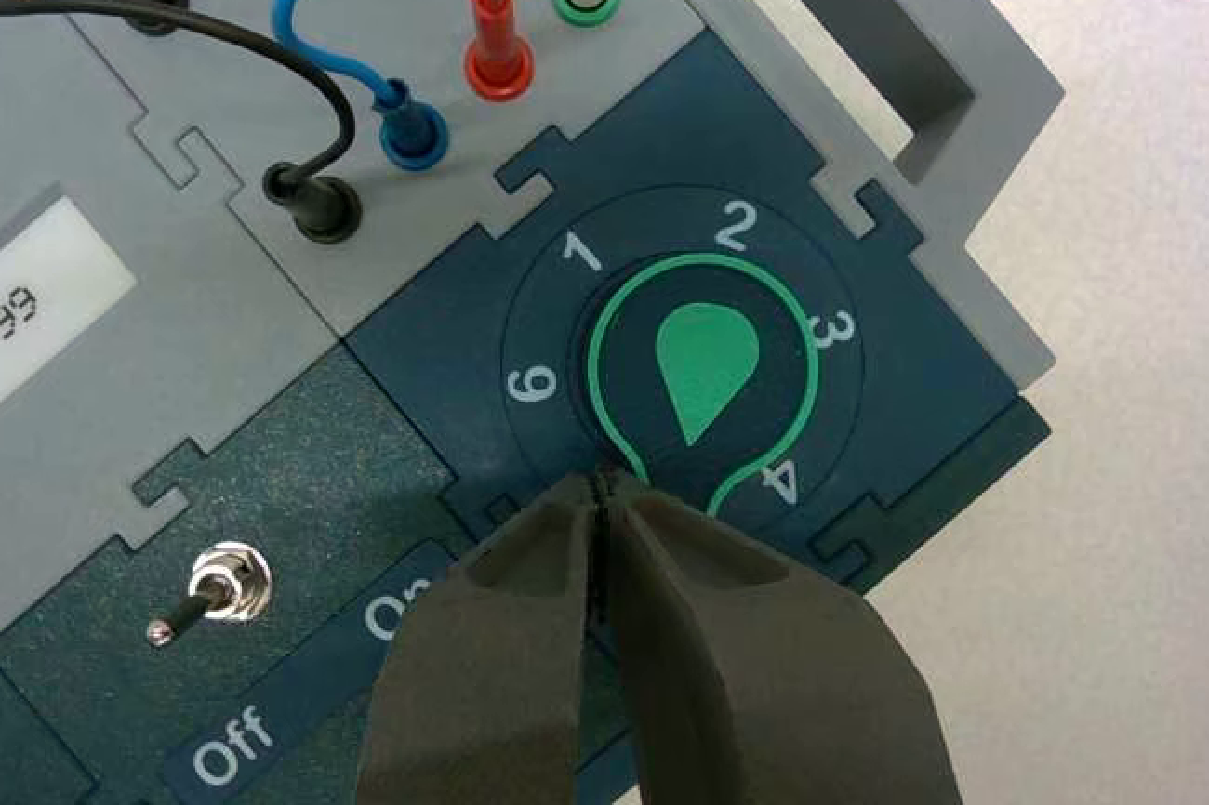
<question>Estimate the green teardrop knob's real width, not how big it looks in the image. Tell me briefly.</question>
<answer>Around 1.6 inches across.</answer>
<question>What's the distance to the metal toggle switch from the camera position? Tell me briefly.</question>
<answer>5.8 inches or so.</answer>
